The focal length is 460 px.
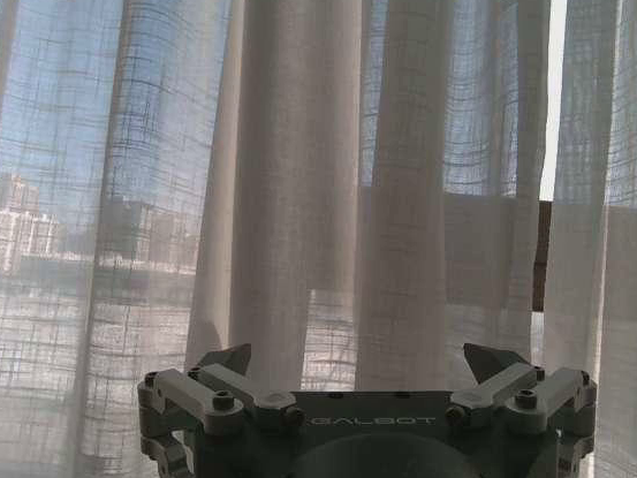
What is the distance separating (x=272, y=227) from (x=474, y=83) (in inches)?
12.26

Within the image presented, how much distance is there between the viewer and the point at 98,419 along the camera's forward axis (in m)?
0.521

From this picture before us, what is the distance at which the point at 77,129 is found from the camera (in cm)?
57.2

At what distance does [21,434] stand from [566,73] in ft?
2.644

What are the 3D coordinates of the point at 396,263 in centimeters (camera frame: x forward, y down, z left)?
(49.8, 2.7, -8.6)

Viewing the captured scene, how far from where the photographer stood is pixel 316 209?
0.605 m

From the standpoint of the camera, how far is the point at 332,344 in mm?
584

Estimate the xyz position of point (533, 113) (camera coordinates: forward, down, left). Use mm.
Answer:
(500, -141, -241)

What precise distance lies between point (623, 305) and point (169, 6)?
0.655 meters

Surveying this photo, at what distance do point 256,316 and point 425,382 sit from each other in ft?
0.723

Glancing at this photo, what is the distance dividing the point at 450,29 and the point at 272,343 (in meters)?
0.450

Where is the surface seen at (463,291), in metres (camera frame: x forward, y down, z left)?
(0.519, 0.061, -0.168)

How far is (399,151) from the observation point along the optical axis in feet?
1.654

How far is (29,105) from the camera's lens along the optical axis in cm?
58.5

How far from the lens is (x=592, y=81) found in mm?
552

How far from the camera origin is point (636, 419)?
0.452 m

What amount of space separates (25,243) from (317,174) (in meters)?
0.377

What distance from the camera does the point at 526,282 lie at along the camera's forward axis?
0.488m
